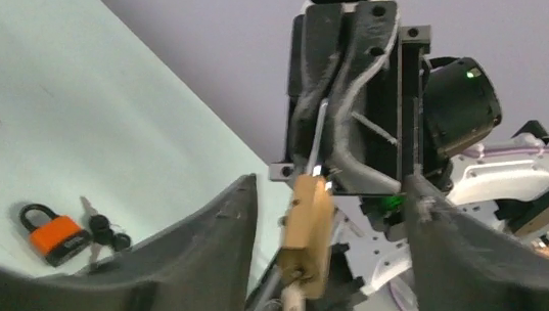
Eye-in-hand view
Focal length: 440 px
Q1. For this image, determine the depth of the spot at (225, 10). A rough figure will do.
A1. 81 cm

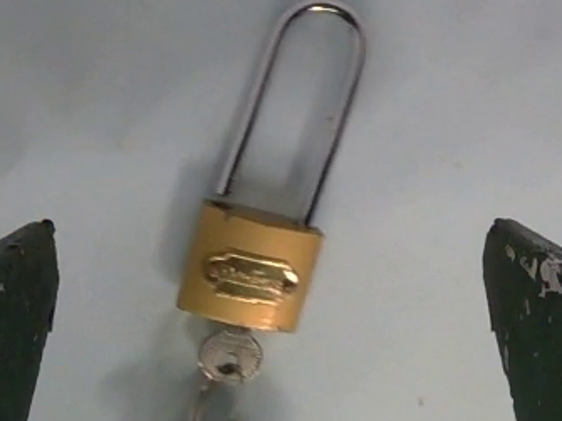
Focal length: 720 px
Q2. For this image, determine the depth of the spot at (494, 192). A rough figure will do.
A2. 19 cm

